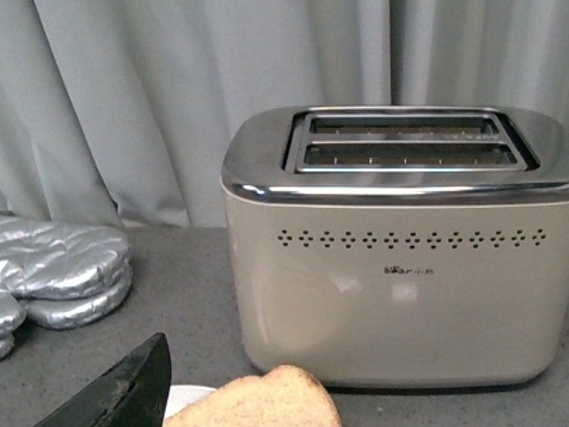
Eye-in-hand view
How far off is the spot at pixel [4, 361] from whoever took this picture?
Somewhere near 19.5 in.
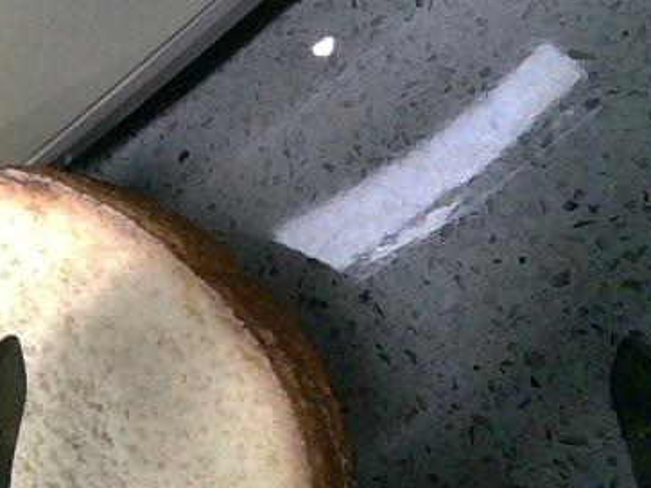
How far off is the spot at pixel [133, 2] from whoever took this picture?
Somewhere near 4.6 in.
